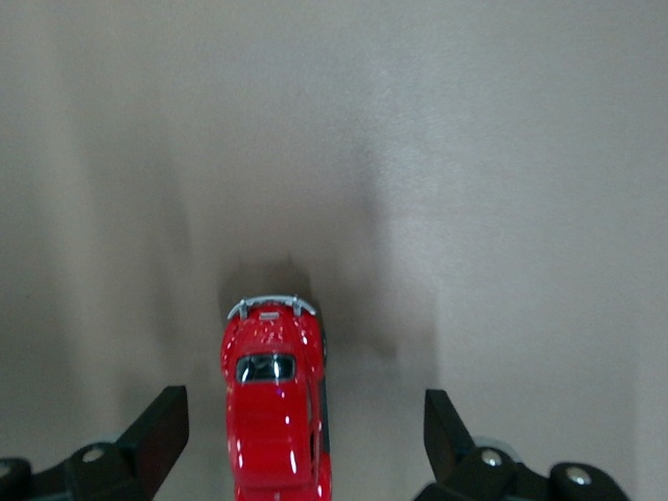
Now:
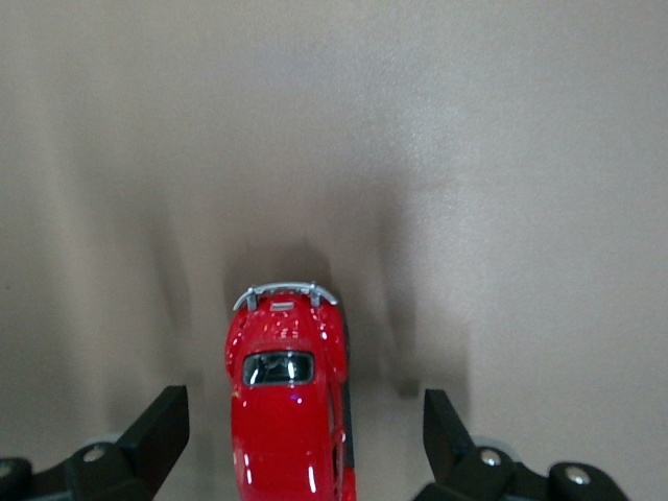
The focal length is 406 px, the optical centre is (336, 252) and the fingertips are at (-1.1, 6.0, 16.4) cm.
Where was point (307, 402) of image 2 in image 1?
[289, 397]
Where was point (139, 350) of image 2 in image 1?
[140, 350]
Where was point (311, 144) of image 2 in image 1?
[296, 163]
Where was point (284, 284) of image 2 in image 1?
[271, 297]
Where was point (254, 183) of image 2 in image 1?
[245, 204]
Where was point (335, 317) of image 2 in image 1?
[314, 325]
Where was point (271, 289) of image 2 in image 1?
[260, 301]
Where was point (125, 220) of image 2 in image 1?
[129, 230]
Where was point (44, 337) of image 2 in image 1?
[51, 338]
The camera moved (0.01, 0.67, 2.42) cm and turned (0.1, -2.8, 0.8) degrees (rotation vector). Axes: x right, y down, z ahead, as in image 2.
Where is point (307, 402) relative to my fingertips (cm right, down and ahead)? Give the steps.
Match in image 1: (289, 397)
Lens distortion: small
With the camera's turn undone = (289, 397) rotated by (-0.1, 2.8, -0.8) degrees = (311, 398)
Disparity in x = 311 - 307 = 4 px, too small to triangulate
Depth ≈ 12.6 cm
Right of the camera = (x - centre x) × depth / focal length = (307 - 336) × 12.6 / 406 = -0.9 cm
Down from the camera = (y - centre y) × depth / focal length = (402 - 252) × 12.6 / 406 = 4.7 cm
Offset = (right, down, depth) - fingertips = (-0.9, 4.7, 12.6) - (-1.1, 6.0, 16.4) = (0.2, -1.3, -3.8) cm
If I closed now, would that point be between the fingertips? maybe
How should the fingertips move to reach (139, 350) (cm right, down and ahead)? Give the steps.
Match in image 1: (140, 350)
Lens distortion: small
With the camera's turn undone = (140, 350) rotated by (-0.1, 2.8, -0.8) degrees = (165, 351)
Disparity in x = 165 - 139 = 26 px
Pixels from centre = 165 - 336 = -171 px
Depth = (focal length × move right - pixels from centre × move ahead) / disparity = (406 × 0.01 - (-171) × 2.42) / 26 = (4.06 - (-413.82)) / 26 = 417.88 / 26 = 16.1 cm
Right of the camera = (x - centre x) × depth / focal length = (139 - 336) × 16.1 / 406 = -7.8 cm
Down from the camera = (y - centre y) × depth / focal length = (350 - 252) × 16.1 / 406 = 3.9 cm
Offset = (right, down, depth) - fingertips = (-7.8, 3.9, 16.1) - (-1.1, 6.0, 16.4) = (-6.7, -2.1, -0.3) cm
If I closed now, would that point be between the fingertips? no
